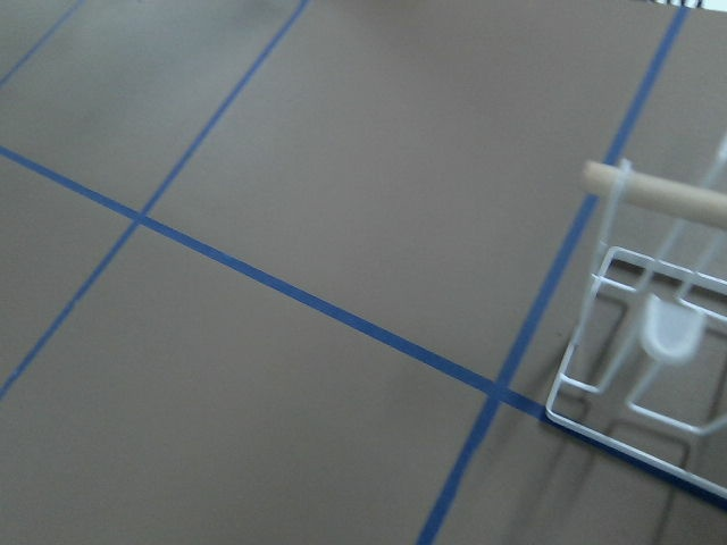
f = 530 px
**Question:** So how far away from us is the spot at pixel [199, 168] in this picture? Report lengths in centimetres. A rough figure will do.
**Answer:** It's roughly 55 cm from the lens.

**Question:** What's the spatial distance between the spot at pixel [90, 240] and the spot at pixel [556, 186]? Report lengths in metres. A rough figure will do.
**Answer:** Roughly 0.46 m.

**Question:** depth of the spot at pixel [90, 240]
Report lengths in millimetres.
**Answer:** That's 546 mm.

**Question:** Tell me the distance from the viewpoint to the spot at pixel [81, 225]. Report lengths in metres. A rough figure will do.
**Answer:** I'd estimate 0.56 m.

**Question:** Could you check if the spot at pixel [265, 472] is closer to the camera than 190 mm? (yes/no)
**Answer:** No.

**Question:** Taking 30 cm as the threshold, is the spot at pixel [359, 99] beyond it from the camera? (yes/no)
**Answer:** Yes.

